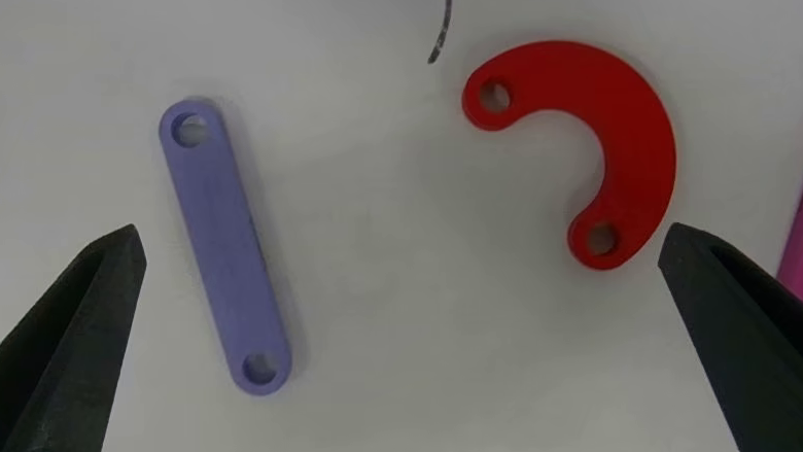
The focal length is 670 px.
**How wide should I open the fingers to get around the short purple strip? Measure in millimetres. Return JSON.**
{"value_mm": 20}

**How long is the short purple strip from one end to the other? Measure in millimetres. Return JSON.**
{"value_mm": 88}

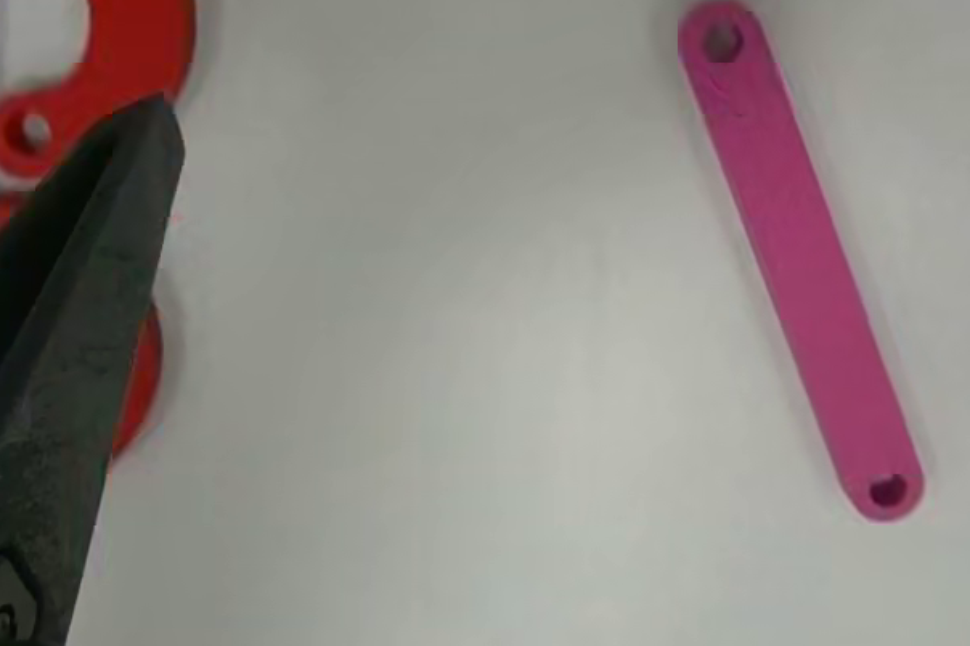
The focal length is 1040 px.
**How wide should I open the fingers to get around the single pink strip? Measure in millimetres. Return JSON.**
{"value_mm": 19}

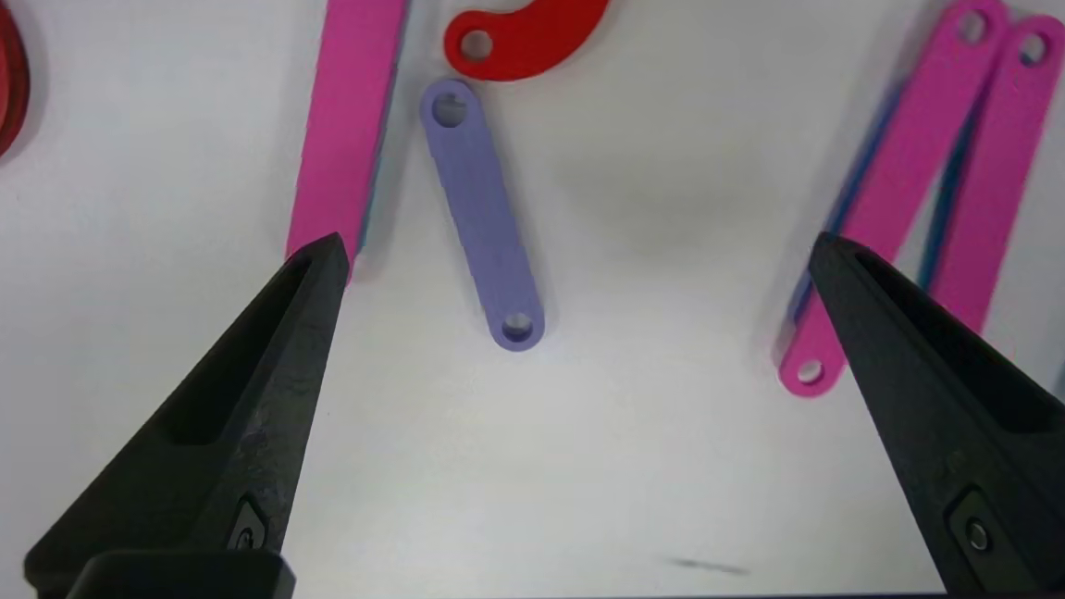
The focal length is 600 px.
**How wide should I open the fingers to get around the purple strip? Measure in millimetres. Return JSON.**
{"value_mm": 19}

